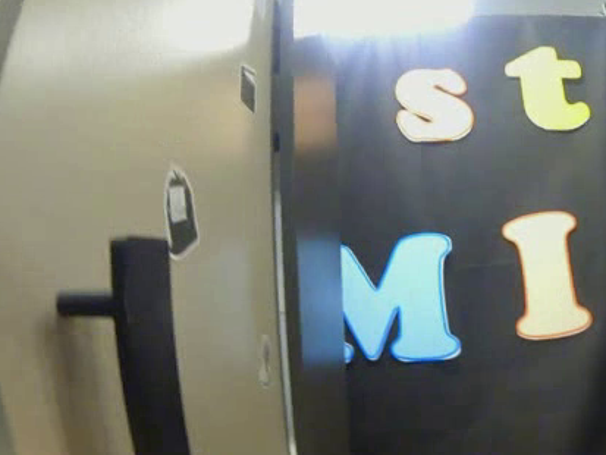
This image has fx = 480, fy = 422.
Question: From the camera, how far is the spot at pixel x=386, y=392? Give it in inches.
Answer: The depth is 32.8 in.

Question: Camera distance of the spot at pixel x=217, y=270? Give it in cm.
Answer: Roughly 29.5 cm from the viewpoint.

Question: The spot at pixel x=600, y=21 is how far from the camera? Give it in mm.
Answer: Approximately 1007 mm.

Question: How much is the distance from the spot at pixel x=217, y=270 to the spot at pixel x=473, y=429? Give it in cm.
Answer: Best guess: 73.6 cm.

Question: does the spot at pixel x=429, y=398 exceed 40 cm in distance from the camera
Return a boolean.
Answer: True

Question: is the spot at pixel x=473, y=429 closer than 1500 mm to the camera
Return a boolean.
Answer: True

